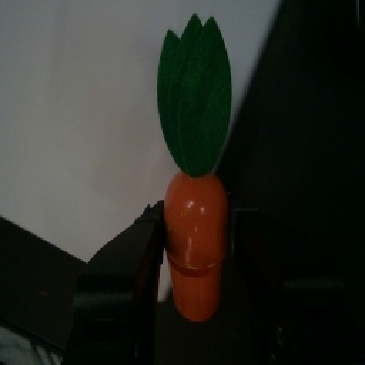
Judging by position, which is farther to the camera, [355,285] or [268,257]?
[355,285]

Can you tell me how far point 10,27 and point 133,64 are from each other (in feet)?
0.293

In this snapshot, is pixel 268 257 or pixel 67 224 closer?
pixel 268 257

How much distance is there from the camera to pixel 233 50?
5.03 inches

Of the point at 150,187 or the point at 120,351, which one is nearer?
the point at 120,351

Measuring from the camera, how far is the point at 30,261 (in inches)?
7.53

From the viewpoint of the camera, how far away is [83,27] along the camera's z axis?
143 mm

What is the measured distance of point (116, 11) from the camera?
0.135 m

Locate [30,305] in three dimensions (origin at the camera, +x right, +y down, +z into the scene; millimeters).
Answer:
(-139, 84, 203)

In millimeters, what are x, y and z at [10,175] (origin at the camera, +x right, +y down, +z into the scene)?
(-138, -4, 179)

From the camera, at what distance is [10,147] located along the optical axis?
0.172m

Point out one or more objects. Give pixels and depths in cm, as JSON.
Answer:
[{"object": "carrot", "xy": [198, 214], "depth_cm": 10.3}]

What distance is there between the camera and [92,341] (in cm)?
6.8

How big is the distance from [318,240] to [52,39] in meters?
0.203

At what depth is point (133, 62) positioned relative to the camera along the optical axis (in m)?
0.139

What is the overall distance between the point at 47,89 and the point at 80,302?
132 millimetres

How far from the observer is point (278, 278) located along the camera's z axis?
0.244ft

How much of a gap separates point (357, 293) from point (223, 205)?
12.0cm
